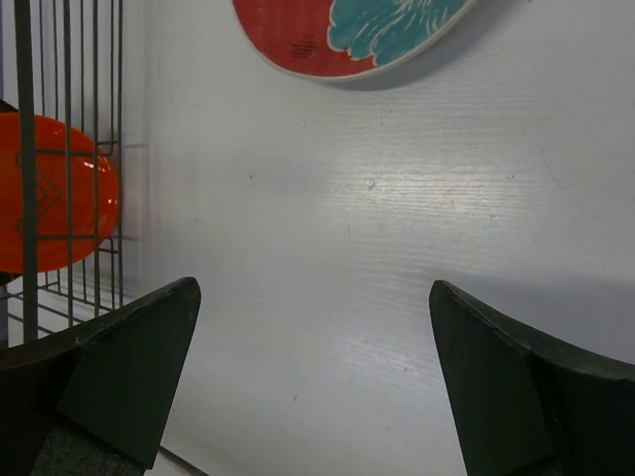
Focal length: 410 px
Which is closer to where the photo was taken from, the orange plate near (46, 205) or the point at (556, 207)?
The point at (556, 207)
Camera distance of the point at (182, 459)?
Approximately 15.8 inches
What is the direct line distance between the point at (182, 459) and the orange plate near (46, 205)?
Approximately 11.1 inches
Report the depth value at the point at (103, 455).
Approximately 3.5 inches
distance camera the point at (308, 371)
Approximately 12.1 inches
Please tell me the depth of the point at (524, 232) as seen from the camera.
Approximately 8.6 inches
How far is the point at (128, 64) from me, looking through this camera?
Approximately 16.7 inches
